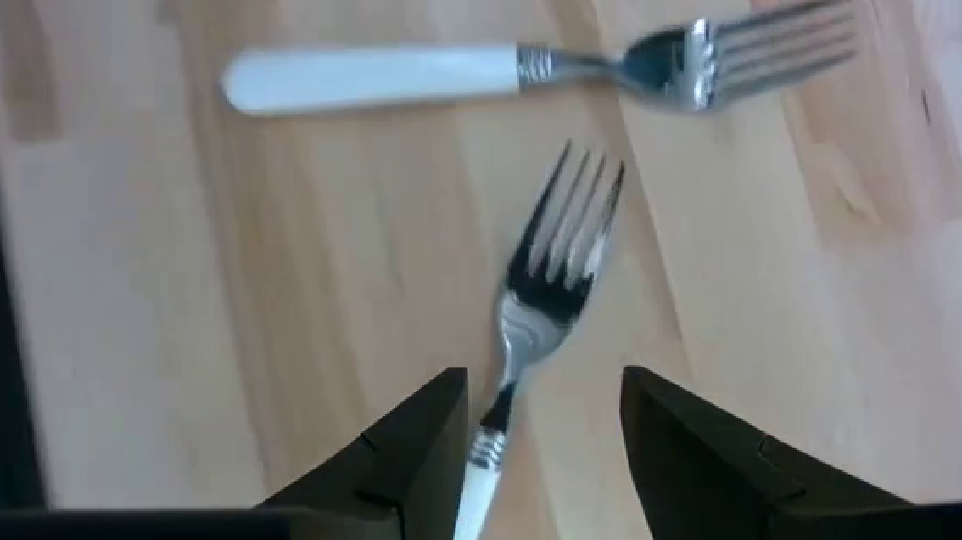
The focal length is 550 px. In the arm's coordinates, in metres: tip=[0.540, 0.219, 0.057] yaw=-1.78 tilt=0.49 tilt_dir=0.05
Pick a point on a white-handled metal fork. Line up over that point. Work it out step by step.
White-handled metal fork: pixel (533, 315)
Spot straight below the gripper: (564, 385)
Error right in the picture ≈ -0.008 m
Error up in the picture ≈ 0.020 m
Picture right, in the arm's axes = (cos(yaw), sin(yaw)) = (cos(-1.78), sin(-1.78)) = (-0.208, -0.978)
Picture up, in the arm's axes = (-sin(yaw), cos(yaw)) = (0.978, -0.208)
Move = error right × picture right + error up × picture up = -0.008 × (-0.208, -0.978) + 0.020 × (0.978, -0.208) = (0.021, 0.004) m
New position = tip + move = (0.540, 0.219) + (0.021, 0.004) = (0.561, 0.223) m
Length of the move = √(0.021² + 0.004²) = 0.021 m
Lined up to begin with (within 0.02 m)? 0.021 ≥ 0.02, so no
